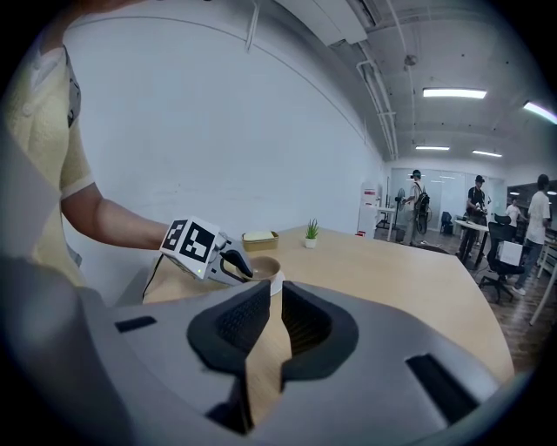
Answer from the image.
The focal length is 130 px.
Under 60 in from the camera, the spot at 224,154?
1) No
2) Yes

2

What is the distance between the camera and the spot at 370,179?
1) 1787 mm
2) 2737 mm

2

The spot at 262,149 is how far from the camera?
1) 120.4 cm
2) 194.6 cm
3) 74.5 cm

3

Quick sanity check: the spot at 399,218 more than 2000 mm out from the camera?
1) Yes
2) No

1

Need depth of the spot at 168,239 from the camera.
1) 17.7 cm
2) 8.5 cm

1

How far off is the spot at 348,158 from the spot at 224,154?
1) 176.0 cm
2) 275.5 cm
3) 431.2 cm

1

